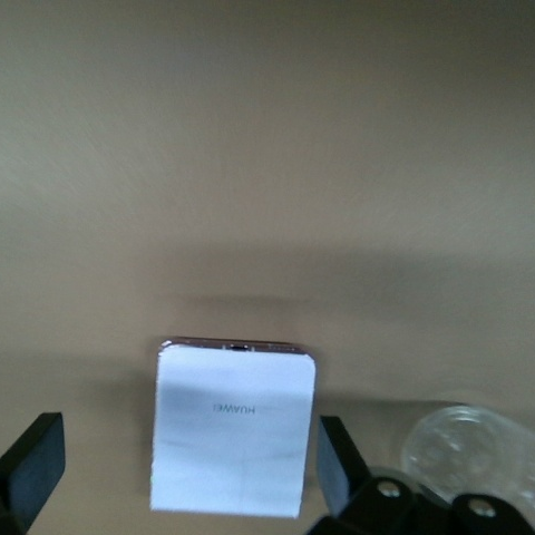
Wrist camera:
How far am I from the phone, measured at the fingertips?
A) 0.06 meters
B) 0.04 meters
B
